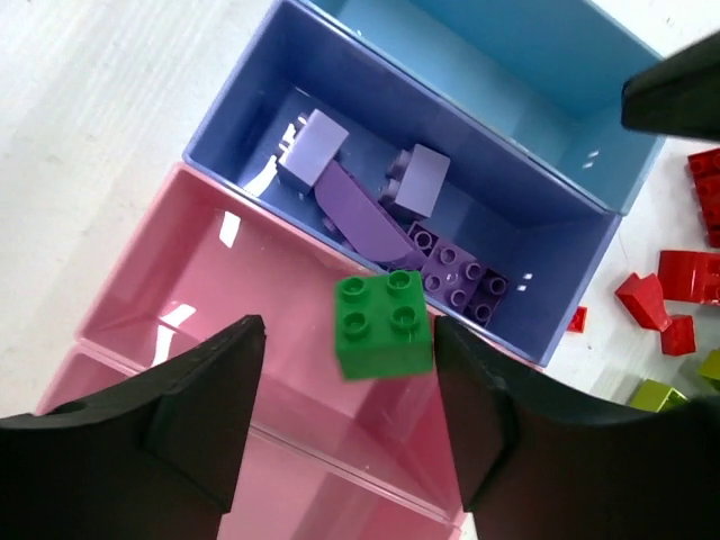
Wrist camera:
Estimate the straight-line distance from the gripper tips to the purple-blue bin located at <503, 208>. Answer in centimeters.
about 13.5 cm
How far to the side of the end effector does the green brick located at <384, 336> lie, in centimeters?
1.2 cm right
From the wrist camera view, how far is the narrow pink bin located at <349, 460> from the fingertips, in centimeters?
about 6.6 cm
